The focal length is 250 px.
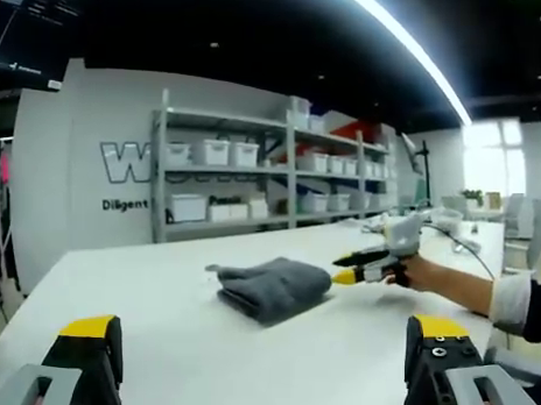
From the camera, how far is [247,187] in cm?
350.6

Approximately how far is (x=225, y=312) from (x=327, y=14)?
3.165 m

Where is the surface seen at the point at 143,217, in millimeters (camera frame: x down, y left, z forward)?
(169, 1539, 2731)

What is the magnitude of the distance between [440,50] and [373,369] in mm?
4011

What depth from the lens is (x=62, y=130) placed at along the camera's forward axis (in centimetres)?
200.4

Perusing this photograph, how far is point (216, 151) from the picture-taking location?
2490mm

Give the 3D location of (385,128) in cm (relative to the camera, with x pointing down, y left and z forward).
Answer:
(-168.5, -260.6, 499.7)

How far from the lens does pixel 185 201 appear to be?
8.076 feet

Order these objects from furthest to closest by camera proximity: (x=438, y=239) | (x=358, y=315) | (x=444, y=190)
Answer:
(x=444, y=190)
(x=438, y=239)
(x=358, y=315)

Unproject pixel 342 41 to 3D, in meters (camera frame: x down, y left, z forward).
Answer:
(-2.228, -1.007, 2.777)

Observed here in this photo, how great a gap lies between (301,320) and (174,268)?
48.0 cm

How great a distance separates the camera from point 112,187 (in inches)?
98.12

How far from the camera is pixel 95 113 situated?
232.0 centimetres

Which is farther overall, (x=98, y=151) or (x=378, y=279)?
(x=98, y=151)

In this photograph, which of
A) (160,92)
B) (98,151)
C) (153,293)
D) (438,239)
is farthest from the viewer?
(160,92)

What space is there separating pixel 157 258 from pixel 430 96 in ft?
17.262

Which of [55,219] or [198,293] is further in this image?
[55,219]

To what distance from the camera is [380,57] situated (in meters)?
3.018

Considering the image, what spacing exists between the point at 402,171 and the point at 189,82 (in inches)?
200.39

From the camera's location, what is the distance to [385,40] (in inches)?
101.55

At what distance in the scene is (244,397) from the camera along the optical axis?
205mm

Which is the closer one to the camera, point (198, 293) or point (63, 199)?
point (198, 293)

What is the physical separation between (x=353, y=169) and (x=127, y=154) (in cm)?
341.3
